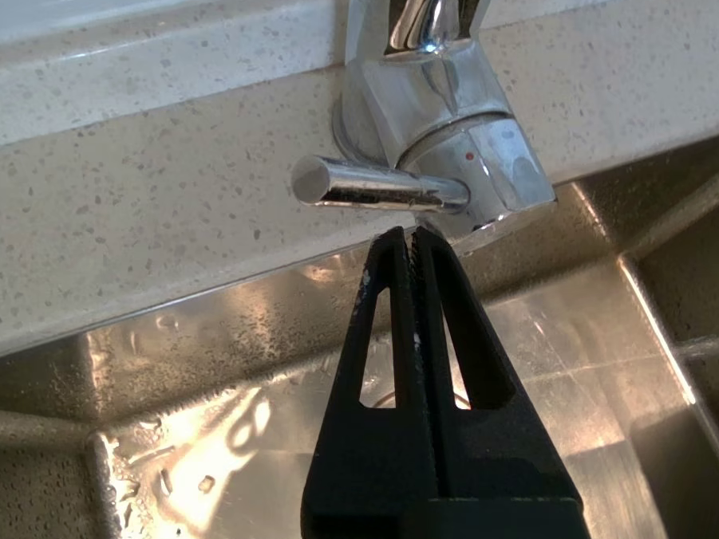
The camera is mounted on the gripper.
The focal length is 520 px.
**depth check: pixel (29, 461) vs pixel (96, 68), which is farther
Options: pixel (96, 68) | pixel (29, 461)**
pixel (29, 461)

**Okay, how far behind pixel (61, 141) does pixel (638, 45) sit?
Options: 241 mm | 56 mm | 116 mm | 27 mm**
56 mm

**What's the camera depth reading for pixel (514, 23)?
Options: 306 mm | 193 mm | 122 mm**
306 mm

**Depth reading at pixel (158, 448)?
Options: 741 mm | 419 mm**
419 mm

